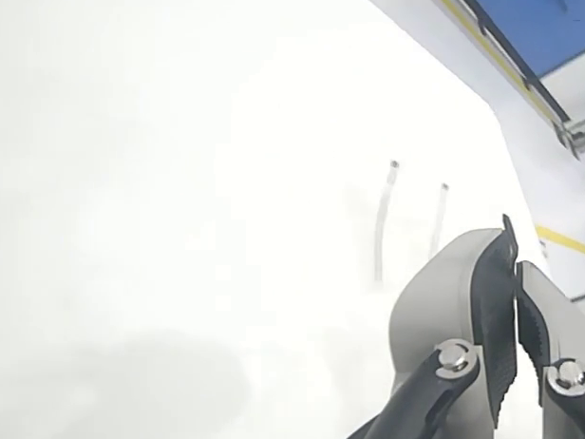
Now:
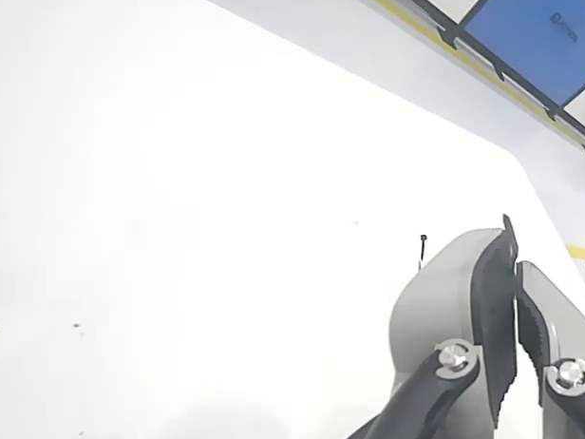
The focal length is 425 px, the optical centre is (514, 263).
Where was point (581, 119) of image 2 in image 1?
[555, 94]
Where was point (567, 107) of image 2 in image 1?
[543, 79]
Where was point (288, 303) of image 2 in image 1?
[237, 205]
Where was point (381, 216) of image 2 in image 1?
[351, 135]
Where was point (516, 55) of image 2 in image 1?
[501, 12]
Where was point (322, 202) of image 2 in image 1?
[288, 103]
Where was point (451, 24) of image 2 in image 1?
out of view
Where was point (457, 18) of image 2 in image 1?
out of view
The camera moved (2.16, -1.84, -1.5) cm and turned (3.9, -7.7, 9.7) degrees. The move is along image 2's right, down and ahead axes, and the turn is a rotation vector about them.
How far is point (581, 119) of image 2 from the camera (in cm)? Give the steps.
Same point in image 1: (555, 94)
Lens distortion: small
Corrected for the turn = (555, 94) rotated by (-3.9, 7.7, -9.7) degrees = (585, 115)
Disparity in x = 585 - 581 = 4 px, too small to triangulate
Depth by eye ≈ 347.6 cm
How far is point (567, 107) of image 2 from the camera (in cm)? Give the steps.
Same point in image 1: (543, 79)
Lens distortion: small
Corrected for the turn = (543, 79) rotated by (-3.9, 7.7, -9.7) degrees = (571, 103)
Disparity in x = 571 - 567 = 4 px, too small to triangulate
Depth by eye ≈ 329.5 cm
